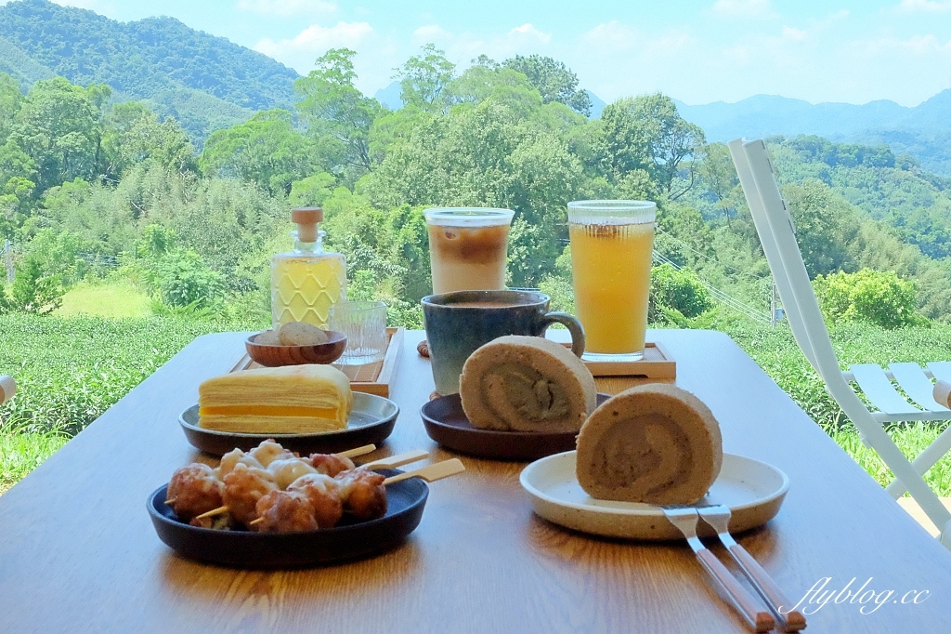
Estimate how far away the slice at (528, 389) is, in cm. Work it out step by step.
Opposite edges: (459, 385), (595, 386)
Physical size ≈ 10.2 cm
Size in the image = √((595 - 459)² + (386 - 385)²) = 136 px
Focal length ≈ 1240 px
Distance = focal length · physical size / size in the image = 1240 · 10.2 / 136 = 93.0 cm
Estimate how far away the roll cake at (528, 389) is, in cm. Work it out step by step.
Opposite edges: (459, 384), (595, 384)
Physical size ≈ 10.1 cm
Size in the image = 595 - 459 = 136 px
Distance = focal length · physical size / size in the image = 1240 · 10.1 / 136 = 92.1 cm
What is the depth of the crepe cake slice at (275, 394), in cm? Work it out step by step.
Opposite edges: (198, 398), (352, 398)
Physical size ≈ 11.6 cm
Size in the image = 352 - 198 = 154 px
Distance = focal length · physical size / size in the image = 1240 · 11.6 / 154 = 93.4 cm
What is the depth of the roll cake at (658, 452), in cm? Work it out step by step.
Opposite edges: (576, 444), (722, 444)
Physical size ≈ 8.8 cm
Size in the image = 722 - 576 = 146 px
Distance = focal length · physical size / size in the image = 1240 · 8.8 / 146 = 74.7 cm
